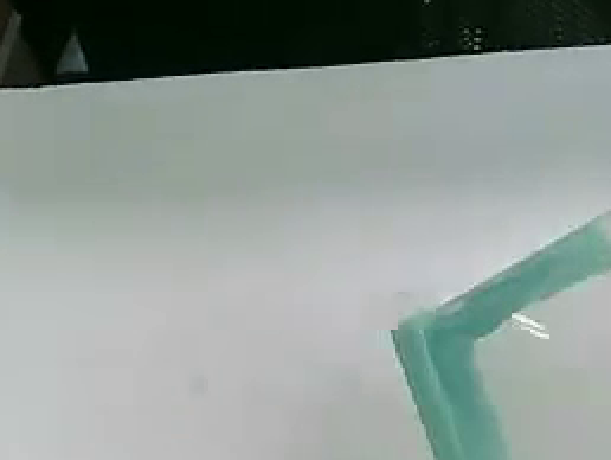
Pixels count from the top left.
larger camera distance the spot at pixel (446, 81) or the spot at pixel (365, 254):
The spot at pixel (446, 81)
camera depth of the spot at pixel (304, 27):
23.2 inches
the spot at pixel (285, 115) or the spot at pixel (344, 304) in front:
The spot at pixel (344, 304)
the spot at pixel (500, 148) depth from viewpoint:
16.6 inches
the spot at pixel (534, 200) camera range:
15.6 inches
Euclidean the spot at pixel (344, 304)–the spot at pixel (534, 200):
3.5 inches
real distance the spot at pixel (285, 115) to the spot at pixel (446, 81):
2.8 inches
